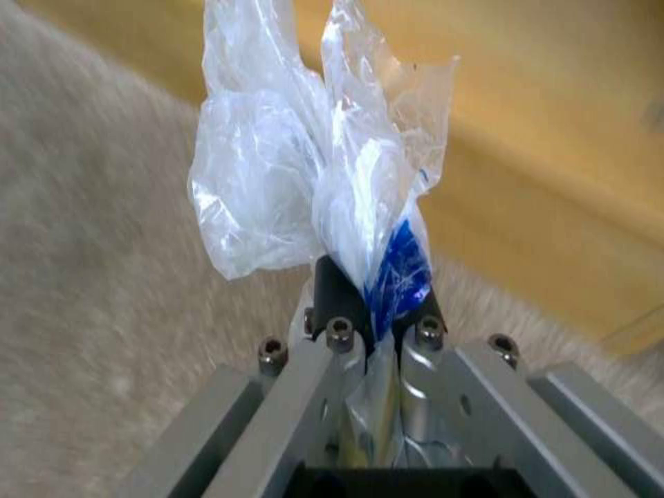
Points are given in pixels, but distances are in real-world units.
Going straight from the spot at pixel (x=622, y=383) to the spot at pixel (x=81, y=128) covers 50.7 centimeters.
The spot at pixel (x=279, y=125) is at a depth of 13.5 centimeters.
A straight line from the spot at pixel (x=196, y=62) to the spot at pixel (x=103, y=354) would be 19.4 centimeters long.
